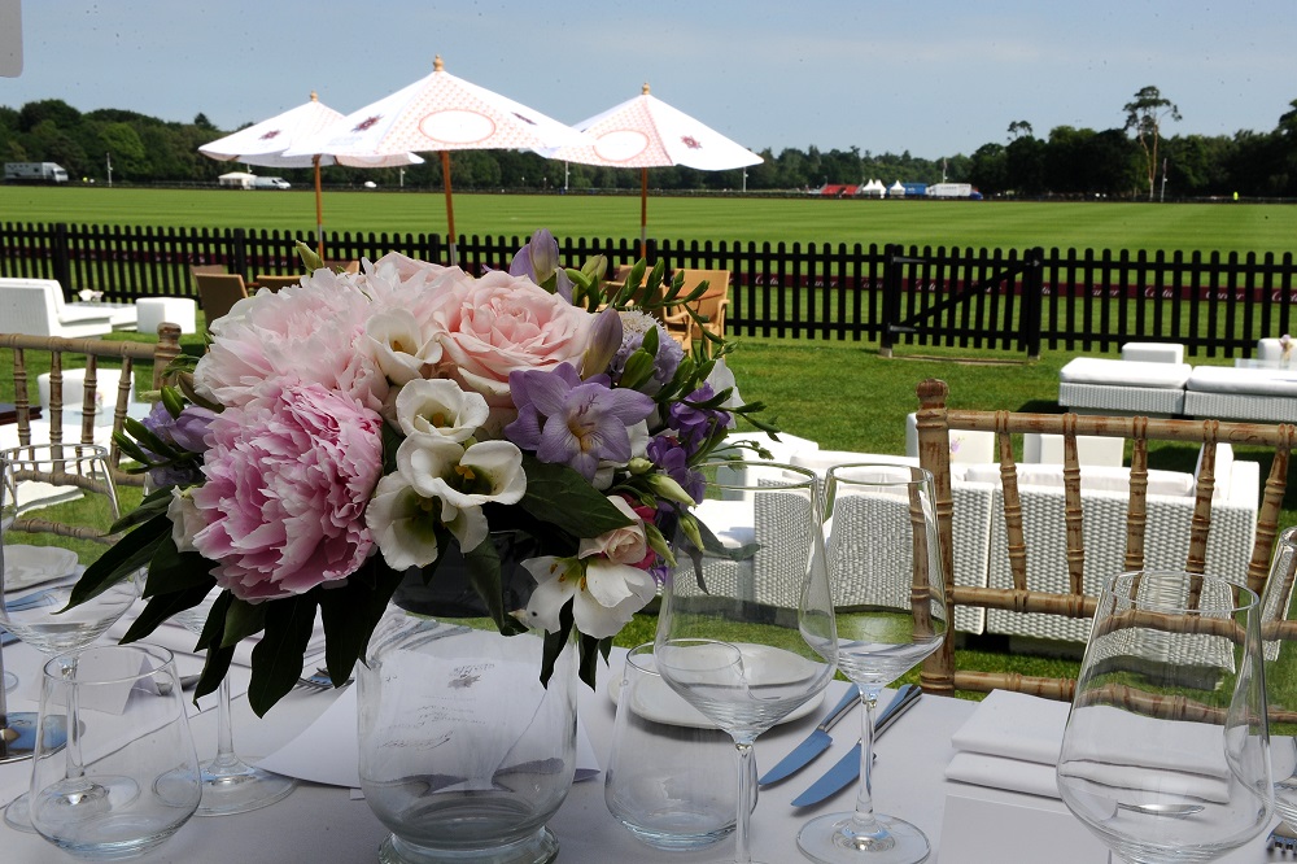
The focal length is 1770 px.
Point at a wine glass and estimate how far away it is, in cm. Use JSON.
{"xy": [1170, 719], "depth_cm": 74.7}
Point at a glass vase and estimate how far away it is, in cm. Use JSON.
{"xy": [463, 738], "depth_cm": 89.2}
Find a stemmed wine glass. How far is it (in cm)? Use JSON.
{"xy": [880, 632], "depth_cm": 92.9}
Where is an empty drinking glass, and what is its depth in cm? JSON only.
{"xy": [112, 754], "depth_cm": 87.1}
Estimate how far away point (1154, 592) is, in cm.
75.8
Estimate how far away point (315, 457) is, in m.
0.788
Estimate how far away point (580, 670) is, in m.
0.905
